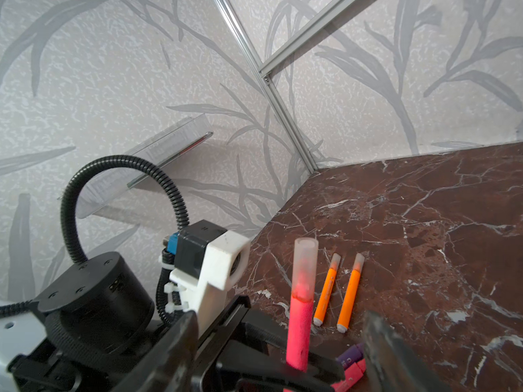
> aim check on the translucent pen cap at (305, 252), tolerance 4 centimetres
Yes.
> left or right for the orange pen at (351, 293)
Hmm, right.
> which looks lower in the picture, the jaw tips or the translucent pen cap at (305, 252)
In the picture, the jaw tips appear lower than the translucent pen cap at (305, 252).
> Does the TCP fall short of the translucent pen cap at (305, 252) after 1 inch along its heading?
Yes.
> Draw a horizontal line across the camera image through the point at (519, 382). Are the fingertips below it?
No.
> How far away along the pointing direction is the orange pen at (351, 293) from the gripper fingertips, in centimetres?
I'd say 19.9 centimetres.
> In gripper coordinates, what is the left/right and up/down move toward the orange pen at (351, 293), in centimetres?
The gripper should go 12.2 centimetres right and 22.0 centimetres down.
